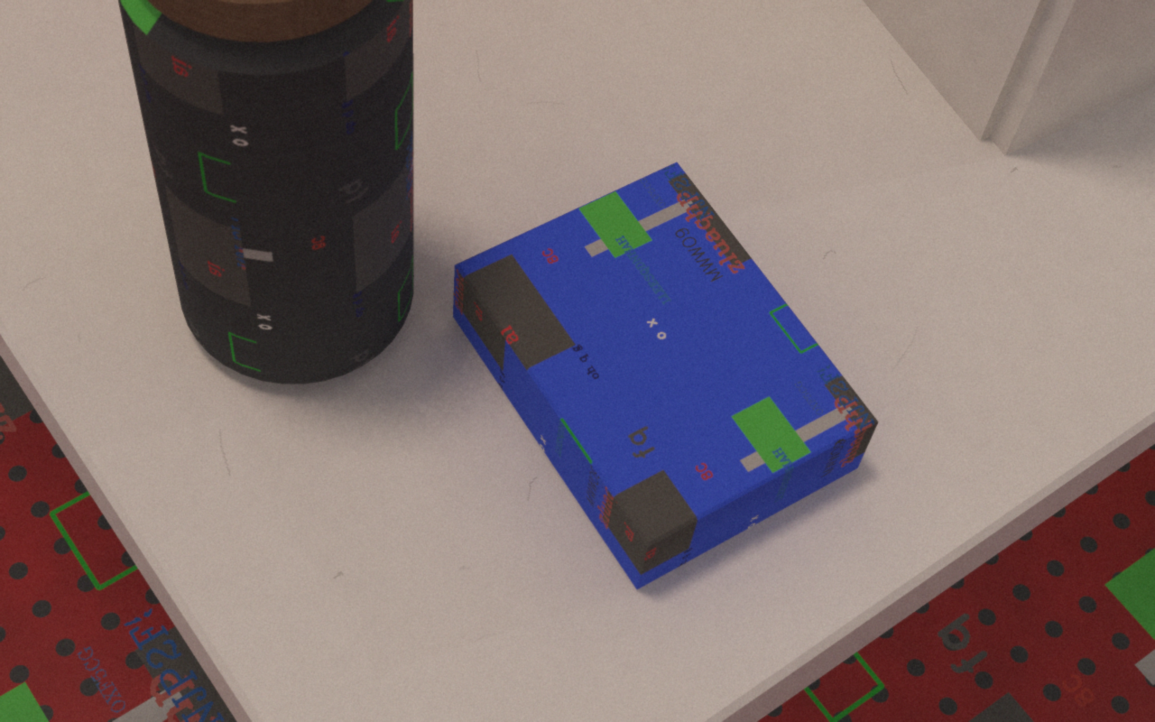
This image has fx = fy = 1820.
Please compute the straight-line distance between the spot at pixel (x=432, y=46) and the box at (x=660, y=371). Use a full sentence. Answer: The straight-line distance between the spot at pixel (x=432, y=46) and the box at (x=660, y=371) is 141 millimetres.
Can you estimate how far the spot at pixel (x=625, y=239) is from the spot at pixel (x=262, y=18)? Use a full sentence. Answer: Measured in 3D, the distance from the spot at pixel (x=262, y=18) to the spot at pixel (x=625, y=239) is 147 millimetres.
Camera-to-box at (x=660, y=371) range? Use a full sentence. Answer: Measured from the camera, the box at (x=660, y=371) is 456 millimetres away.
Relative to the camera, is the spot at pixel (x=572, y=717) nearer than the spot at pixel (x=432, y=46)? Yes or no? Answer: yes
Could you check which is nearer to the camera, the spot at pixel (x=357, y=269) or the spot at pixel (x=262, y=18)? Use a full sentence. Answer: Comparing the spot at pixel (x=357, y=269) and the spot at pixel (x=262, y=18), the smaller distance from the camera belongs to the spot at pixel (x=262, y=18).
